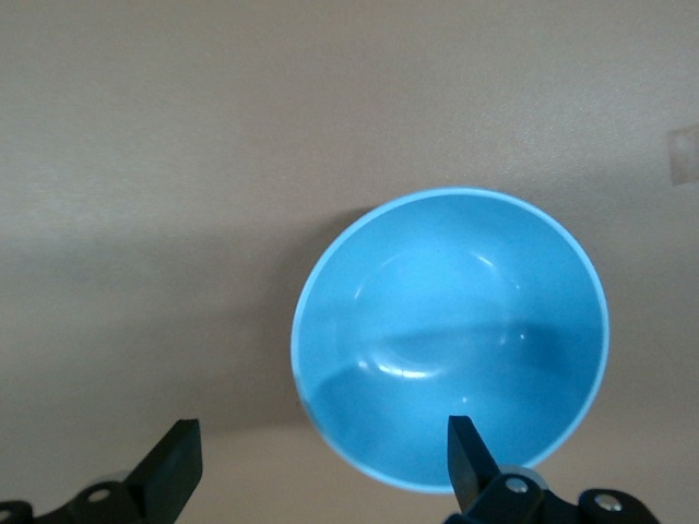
| the blue bowl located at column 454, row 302 lateral displacement from the fingertips | 2.5 in to the right |
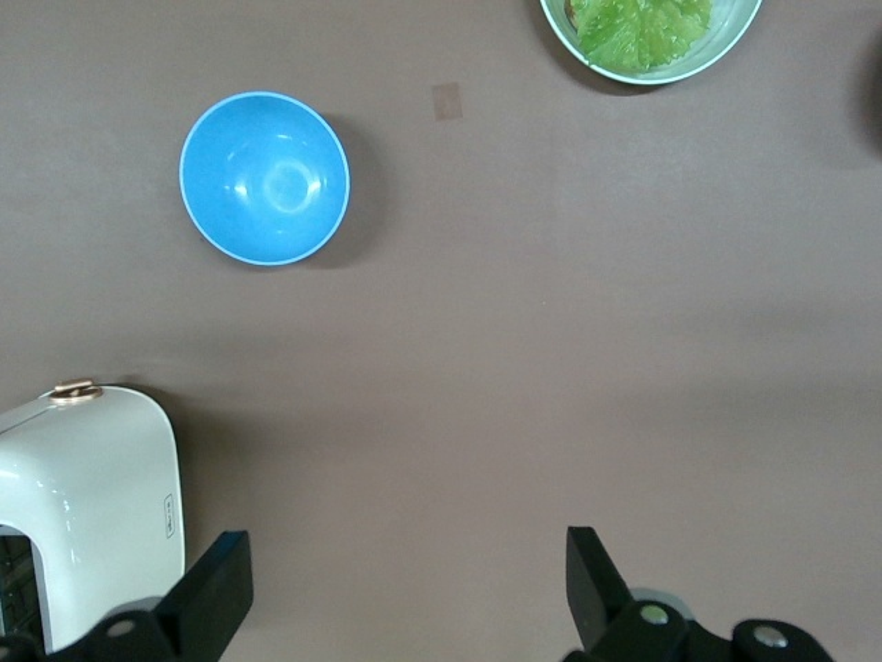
| the toaster lateral displacement from the fingertips | 9.8 in to the left |
